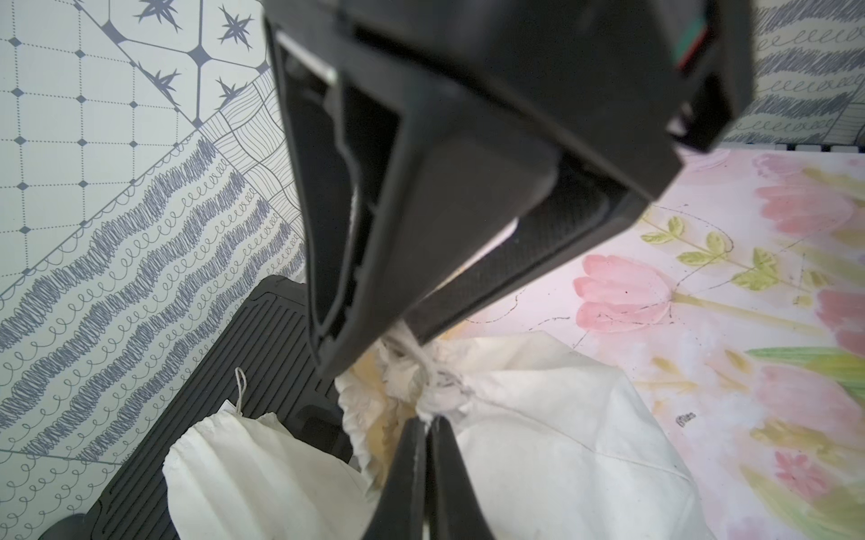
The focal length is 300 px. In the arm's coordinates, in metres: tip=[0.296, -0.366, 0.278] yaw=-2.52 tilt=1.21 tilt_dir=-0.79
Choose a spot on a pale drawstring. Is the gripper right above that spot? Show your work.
Pale drawstring: pixel (239, 372)
Where the gripper would land: (537, 505)
Error right in the picture ~ -0.334 m
Error up in the picture ~ 0.133 m
Picture right, in the arm's axes = (cos(yaw), sin(yaw)) = (cos(-2.52), sin(-2.52)) = (-0.813, -0.582)
Picture up, in the arm's axes = (-sin(yaw), cos(yaw)) = (0.582, -0.813)
Move = error right * picture right + error up * picture up = -0.334 * (-0.813, -0.582) + 0.133 * (0.582, -0.813) = (0.349, 0.086) m
Target = tip + move = (0.296, -0.366) + (0.349, 0.086) = (0.645, -0.280) m
Distance to move = sqrt(0.349**2 + 0.086**2) = 0.359 m
Lined up (within 0.02 m)? 0.359 >= 0.02, so no
